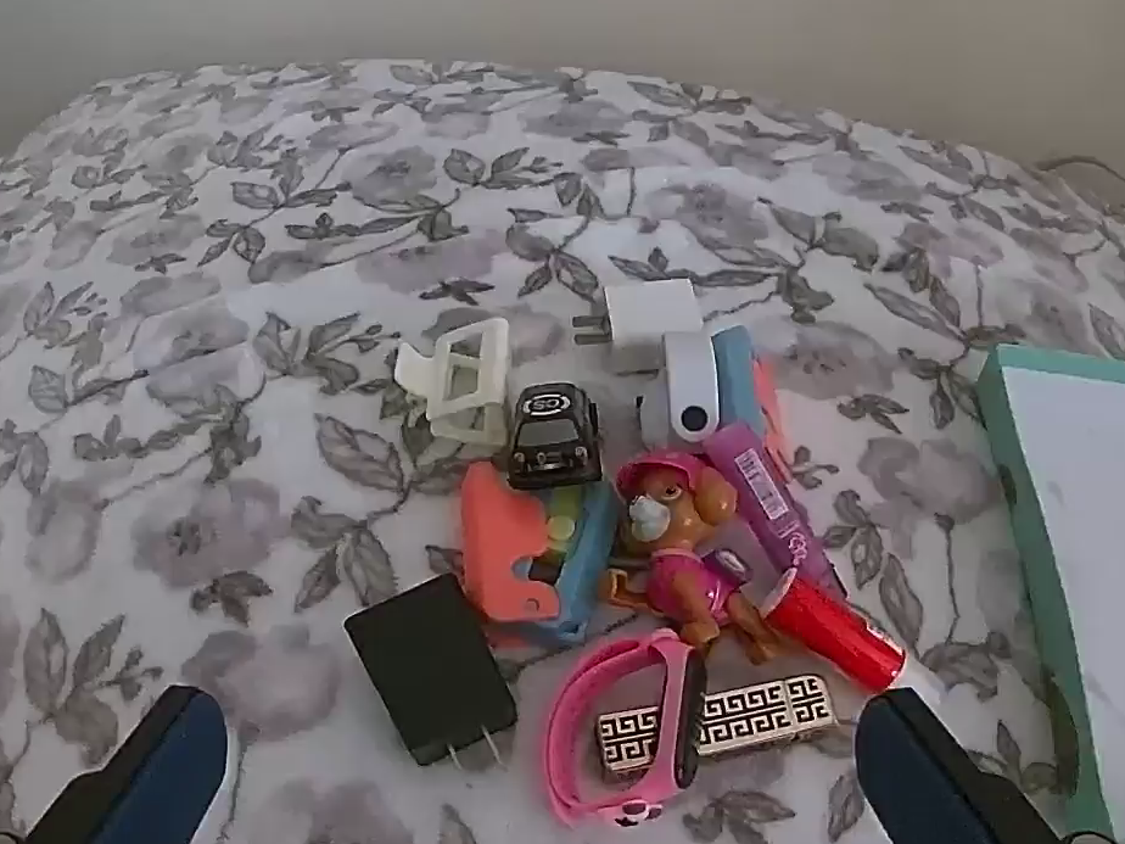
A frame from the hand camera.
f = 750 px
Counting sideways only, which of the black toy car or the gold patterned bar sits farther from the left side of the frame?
the gold patterned bar

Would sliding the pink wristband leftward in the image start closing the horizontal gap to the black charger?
yes

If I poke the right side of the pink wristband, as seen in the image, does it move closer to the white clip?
yes

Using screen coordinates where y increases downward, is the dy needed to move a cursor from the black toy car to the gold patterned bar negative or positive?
positive

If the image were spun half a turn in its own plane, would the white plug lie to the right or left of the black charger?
left

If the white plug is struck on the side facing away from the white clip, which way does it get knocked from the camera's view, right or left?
left

